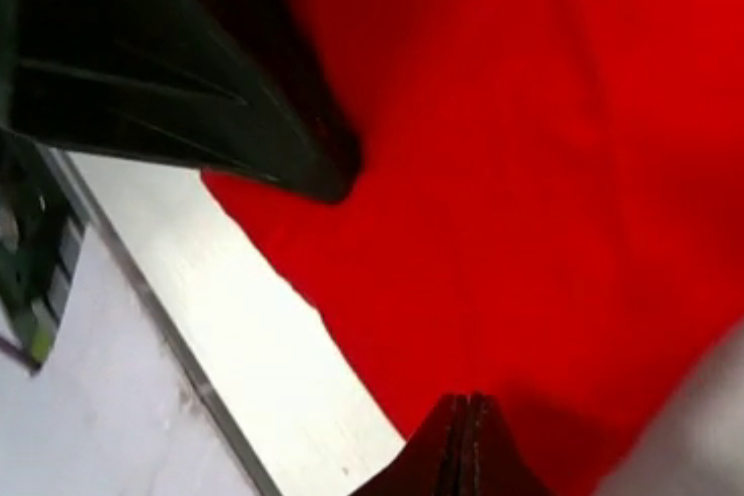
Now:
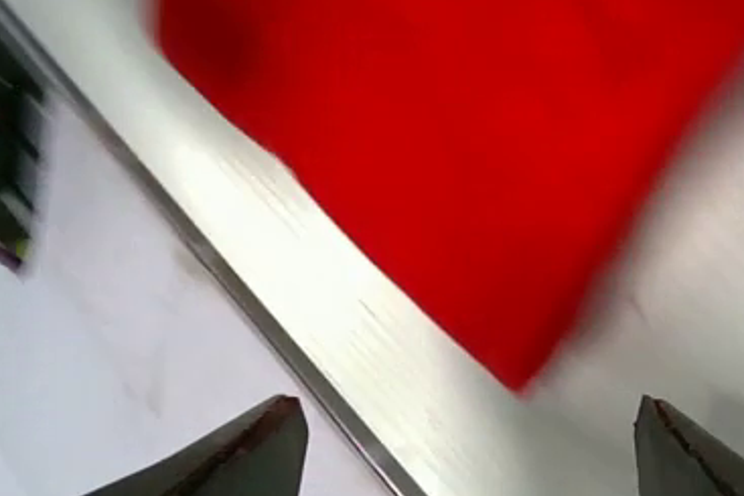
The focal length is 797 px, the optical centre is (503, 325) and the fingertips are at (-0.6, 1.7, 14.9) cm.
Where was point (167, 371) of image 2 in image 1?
[156, 491]
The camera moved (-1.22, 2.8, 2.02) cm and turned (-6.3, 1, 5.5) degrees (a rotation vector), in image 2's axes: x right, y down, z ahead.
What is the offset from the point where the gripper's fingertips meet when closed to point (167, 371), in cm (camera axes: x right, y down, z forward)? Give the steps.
Same point in image 1: (156, 491)
Lens distortion: small
Corrected for the turn = (156, 491) rotated by (6.3, -1, -5.5) degrees = (159, 435)
Shift in y = 435 − 371 = 64 px
Pixels from centre = 435 − 325 = 110 px
Depth = (focal length × move down − pixels from centre × move ahead) / shift = (797 × 2.8 − 110 × 2.02) / 64 = (2231.6 − 222.2) / 64 = 2009.4 / 64 = 31.4 cm
Right of the camera = (x − centre x) × depth / focal length = (167 − 503) × 31.4 / 797 = -13.2 cm
Down from the camera = (y − centre y) × depth / focal length = (371 − 325) × 31.4 / 797 = 1.8 cm
Offset = (right, down, depth) − fingertips = (-13.2, 1.8, 31.4) − (-0.6, 1.7, 14.9) = (-12.6, 0.1, 16.5) cm
Between the fingers? no
